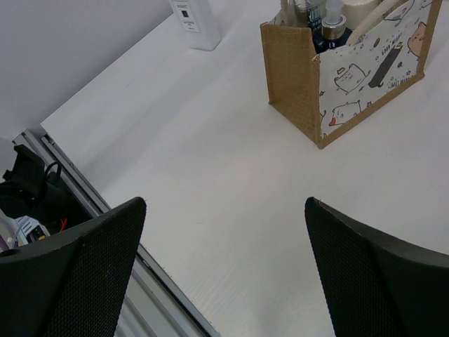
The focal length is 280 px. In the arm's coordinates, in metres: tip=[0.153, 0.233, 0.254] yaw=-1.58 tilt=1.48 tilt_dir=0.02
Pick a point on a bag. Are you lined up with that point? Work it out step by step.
Bag: pixel (326, 91)
Where the gripper would land if lowered vertically: (283, 286)
Offset right in the image ≈ 0.093 m
Offset up in the image ≈ 0.212 m
Image right, in the arm's axes = (cos(yaw), sin(yaw)) = (cos(-1.58), sin(-1.58)) = (-0.009, -1.000)
Image up, in the arm's axes = (-sin(yaw), cos(yaw)) = (1.000, -0.009)
Move = offset right · image right + offset up · image up = 0.093 · (-0.009, -1.000) + 0.212 · (1.000, -0.009) = (0.211, -0.095) m
Goal = tip + move = (0.153, 0.233) + (0.211, -0.095) = (0.364, 0.138) m
Length of the move = √(0.211² + (-0.095)²) = 0.231 m
Lined up (within 0.02 m)? 0.231 ≥ 0.02, so no
